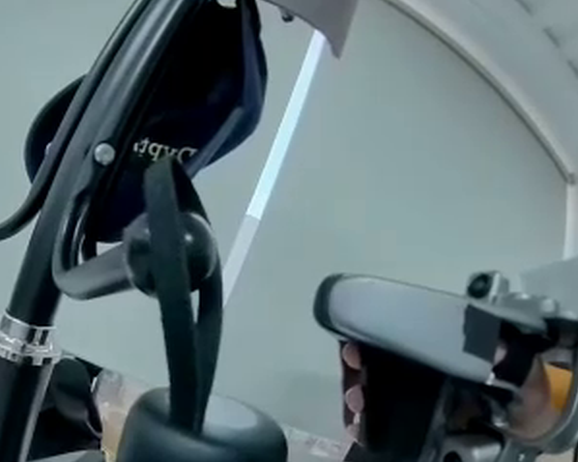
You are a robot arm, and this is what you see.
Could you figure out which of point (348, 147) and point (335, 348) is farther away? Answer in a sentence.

The more distant is point (348, 147).

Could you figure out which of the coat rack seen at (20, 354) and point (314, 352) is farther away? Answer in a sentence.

The more distant is point (314, 352).

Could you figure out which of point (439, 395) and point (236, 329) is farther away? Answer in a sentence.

The more distant is point (236, 329).

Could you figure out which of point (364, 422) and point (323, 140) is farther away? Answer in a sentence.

The more distant is point (323, 140).

